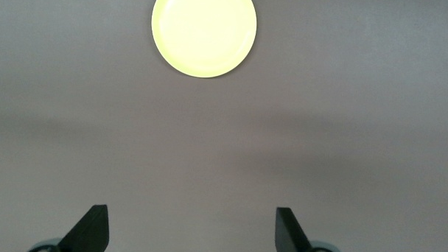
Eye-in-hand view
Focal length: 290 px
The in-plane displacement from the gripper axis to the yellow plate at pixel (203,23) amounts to 4 mm to the left and 173 mm up.
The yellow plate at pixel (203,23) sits 411 mm from the gripper's fingertips.
